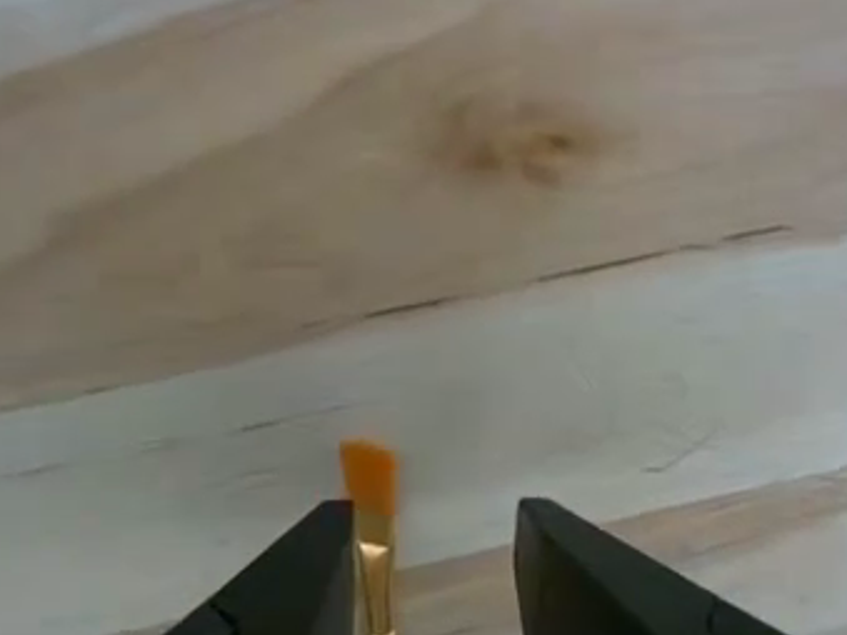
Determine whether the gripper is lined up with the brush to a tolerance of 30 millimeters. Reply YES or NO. YES.
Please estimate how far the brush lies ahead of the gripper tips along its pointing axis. The brush: 7 millimeters.
